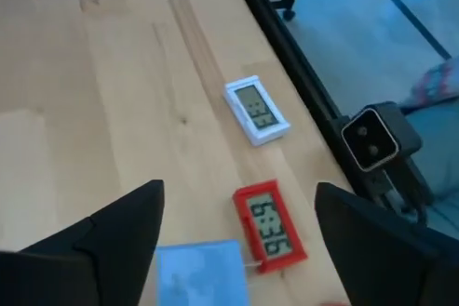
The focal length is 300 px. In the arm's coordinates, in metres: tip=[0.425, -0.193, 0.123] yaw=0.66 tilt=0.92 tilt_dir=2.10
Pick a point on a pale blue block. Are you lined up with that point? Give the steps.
Pale blue block: at (200, 271)
Going straight down, the gripper lands at: (201, 253)
Error right in the image: about 0.000 m
Error up in the image: about -0.011 m
Image right, in the arm's axes = (cos(yaw), sin(yaw)) = (cos(0.66), sin(0.66)) = (0.790, 0.613)
Image up, in the arm's axes = (-sin(yaw), cos(yaw)) = (-0.613, 0.790)
Move = error right * image right + error up * image up = 0.000 * (0.790, 0.613) + (-0.011) * (-0.613, 0.790) = (0.007, -0.009) m
New position = tip + move = (0.425, -0.193) + (0.007, -0.009) = (0.432, -0.202) m
Distance to move = sqrt(0.007^2 + (-0.009)^2) = 0.011 m
Lined up (within 0.02 m)? 0.011 < 0.02, so yes
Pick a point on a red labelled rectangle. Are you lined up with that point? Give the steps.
Red labelled rectangle: at (268, 224)
Going straight down, the gripper lands at: (201, 253)
Error right in the image: about 0.052 m
Error up in the image: about 0.024 m
Image right, in the arm's axes = (cos(yaw), sin(yaw)) = (cos(0.66), sin(0.66)) = (0.790, 0.613)
Image up, in the arm's axes = (-sin(yaw), cos(yaw)) = (-0.613, 0.790)
Move = error right * image right + error up * image up = 0.052 * (0.790, 0.613) + 0.024 * (-0.613, 0.790) = (0.026, 0.051) m
New position = tip + move = (0.425, -0.193) + (0.026, 0.051) = (0.451, -0.142) m
Distance to move = sqrt(0.026^2 + 0.051^2) = 0.057 m
Lined up (within 0.02 m)? 0.057 >= 0.02, so no
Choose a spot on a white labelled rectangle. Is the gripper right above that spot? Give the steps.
White labelled rectangle: at (256, 111)
Going straight down, the gripper lands at: (201, 253)
Error right in the image: about 0.050 m
Error up in the image: about 0.126 m
Image right, in the arm's axes = (cos(yaw), sin(yaw)) = (cos(0.66), sin(0.66)) = (0.790, 0.613)
Image up, in the arm's axes = (-sin(yaw), cos(yaw)) = (-0.613, 0.790)
Move = error right * image right + error up * image up = 0.050 * (0.790, 0.613) + 0.126 * (-0.613, 0.790) = (-0.038, 0.130) m
New position = tip + move = (0.425, -0.193) + (-0.038, 0.130) = (0.387, -0.063) m
Distance to move = sqrt((-0.038)^2 + 0.130^2) = 0.135 m
Lined up (within 0.02 m)? 0.135 >= 0.02, so no
